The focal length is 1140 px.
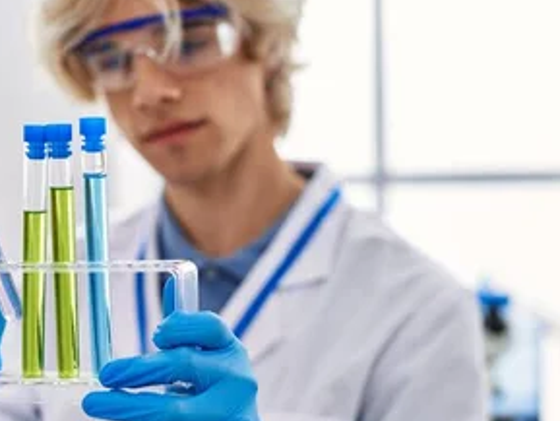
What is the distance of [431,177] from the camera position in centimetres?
210

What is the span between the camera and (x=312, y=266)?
117 cm

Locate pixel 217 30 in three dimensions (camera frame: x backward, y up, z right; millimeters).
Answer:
(-1072, 168, -58)

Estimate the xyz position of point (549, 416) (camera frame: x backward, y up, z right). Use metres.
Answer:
(-2.04, -0.37, 0.49)

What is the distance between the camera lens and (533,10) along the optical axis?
2.03m

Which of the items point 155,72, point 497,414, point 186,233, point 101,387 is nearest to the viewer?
point 101,387

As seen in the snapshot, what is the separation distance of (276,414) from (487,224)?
1064 mm

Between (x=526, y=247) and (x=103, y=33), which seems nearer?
(x=103, y=33)

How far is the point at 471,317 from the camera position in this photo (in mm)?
1125

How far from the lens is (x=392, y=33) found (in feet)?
6.88

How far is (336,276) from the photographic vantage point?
1.17m

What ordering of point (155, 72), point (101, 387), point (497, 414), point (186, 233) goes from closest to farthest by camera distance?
point (101, 387), point (155, 72), point (186, 233), point (497, 414)

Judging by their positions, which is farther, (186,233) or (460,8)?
(460,8)

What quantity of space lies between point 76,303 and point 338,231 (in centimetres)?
49

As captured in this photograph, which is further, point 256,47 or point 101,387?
point 256,47

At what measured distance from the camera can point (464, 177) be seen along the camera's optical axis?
2095 mm

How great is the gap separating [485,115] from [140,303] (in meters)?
1.12

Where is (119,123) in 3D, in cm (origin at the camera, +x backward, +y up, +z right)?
(-110, 8, -15)

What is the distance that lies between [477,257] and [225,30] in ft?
3.75

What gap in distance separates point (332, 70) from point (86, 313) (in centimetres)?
143

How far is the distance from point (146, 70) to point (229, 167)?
18 centimetres

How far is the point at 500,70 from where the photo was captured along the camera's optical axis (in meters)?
2.07

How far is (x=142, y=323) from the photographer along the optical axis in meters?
1.11
